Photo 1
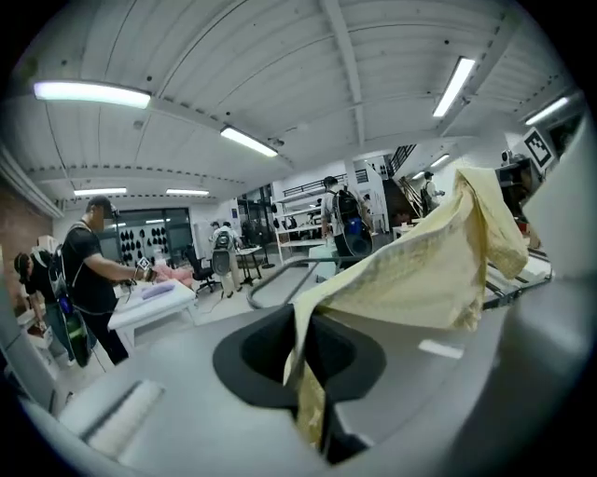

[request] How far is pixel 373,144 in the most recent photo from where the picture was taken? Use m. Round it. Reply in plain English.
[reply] The distance from the camera to pixel 373,144 in the most recent photo is 2.8m.
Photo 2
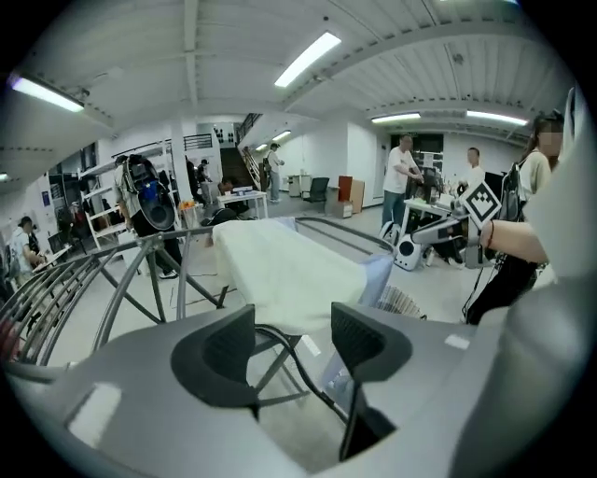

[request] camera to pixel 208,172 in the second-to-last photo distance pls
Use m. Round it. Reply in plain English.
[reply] Relative to the camera, pixel 208,172 in the second-to-last photo sits at a depth of 3.2m.
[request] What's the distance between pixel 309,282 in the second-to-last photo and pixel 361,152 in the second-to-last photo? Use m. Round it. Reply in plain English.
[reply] Pixel 361,152 in the second-to-last photo lies at a distance from pixel 309,282 in the second-to-last photo of about 3.3m.
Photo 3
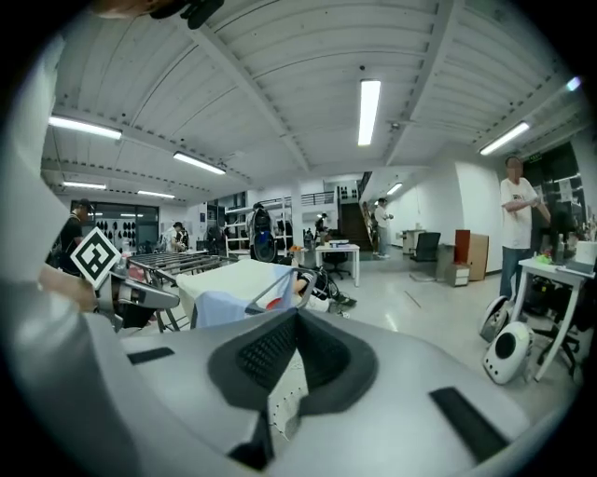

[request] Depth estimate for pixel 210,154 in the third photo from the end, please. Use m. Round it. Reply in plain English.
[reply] The estimated depth of pixel 210,154 in the third photo from the end from the camera is 2.4m.
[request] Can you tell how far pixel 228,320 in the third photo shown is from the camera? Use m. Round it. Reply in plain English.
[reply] The camera is separated from pixel 228,320 in the third photo shown by 0.3m.
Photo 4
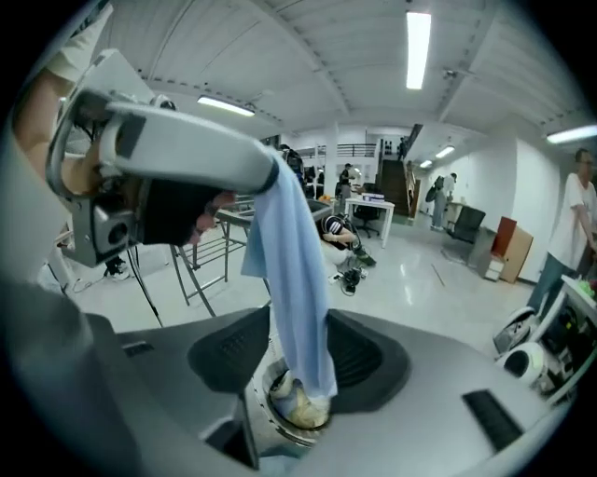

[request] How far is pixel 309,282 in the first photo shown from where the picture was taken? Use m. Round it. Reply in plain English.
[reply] Pixel 309,282 in the first photo shown sits 2.7m from the camera.
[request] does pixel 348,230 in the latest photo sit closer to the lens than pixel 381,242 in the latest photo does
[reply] Yes
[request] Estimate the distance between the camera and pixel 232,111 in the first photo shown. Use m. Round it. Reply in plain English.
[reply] The distance from the camera to pixel 232,111 in the first photo shown comes out to 1.5m.
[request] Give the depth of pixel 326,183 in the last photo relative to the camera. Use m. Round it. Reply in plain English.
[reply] The depth of pixel 326,183 in the last photo is 3.4m.
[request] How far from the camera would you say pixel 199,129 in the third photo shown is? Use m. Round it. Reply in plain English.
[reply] Along the camera's viewing axis, pixel 199,129 in the third photo shown is 1.7m out.
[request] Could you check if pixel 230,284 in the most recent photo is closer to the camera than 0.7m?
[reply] No
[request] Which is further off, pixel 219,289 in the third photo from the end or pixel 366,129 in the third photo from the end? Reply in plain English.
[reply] Of pixel 219,289 in the third photo from the end and pixel 366,129 in the third photo from the end, the more remote from the camera is pixel 366,129 in the third photo from the end.
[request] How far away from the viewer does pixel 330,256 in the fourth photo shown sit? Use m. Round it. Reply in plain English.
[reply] From the lens, pixel 330,256 in the fourth photo shown is about 1.4m away.
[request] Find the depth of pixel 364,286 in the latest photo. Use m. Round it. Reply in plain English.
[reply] Pixel 364,286 in the latest photo appears at a camera distance of 1.3m.
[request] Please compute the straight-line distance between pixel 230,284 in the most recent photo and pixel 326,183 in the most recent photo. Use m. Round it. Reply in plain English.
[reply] The 3D distance between pixel 230,284 in the most recent photo and pixel 326,183 in the most recent photo comes to 3.2m.
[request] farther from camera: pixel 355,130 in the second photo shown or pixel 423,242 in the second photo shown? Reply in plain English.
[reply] Between pixel 355,130 in the second photo shown and pixel 423,242 in the second photo shown, the greater distance from the camera belongs to pixel 355,130 in the second photo shown.
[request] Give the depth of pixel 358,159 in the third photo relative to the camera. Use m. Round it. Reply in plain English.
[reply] Pixel 358,159 in the third photo lies at roughly 3.2m from the camera.
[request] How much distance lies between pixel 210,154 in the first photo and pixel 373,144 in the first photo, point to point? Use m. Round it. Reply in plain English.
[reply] The 3D distance between pixel 210,154 in the first photo and pixel 373,144 in the first photo comes to 3.7m.
